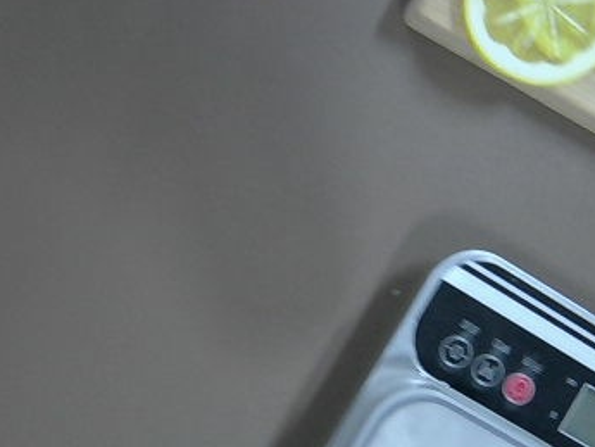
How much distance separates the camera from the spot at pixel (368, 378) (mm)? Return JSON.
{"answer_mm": 294}
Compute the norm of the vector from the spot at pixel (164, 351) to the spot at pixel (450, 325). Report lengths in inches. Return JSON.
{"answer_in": 4.2}
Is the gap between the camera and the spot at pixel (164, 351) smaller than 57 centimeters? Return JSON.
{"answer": true}
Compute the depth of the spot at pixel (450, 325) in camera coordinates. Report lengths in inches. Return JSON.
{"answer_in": 11.7}
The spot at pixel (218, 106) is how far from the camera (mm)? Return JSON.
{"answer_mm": 302}
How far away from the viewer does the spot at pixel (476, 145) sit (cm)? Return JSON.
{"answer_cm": 32.1}
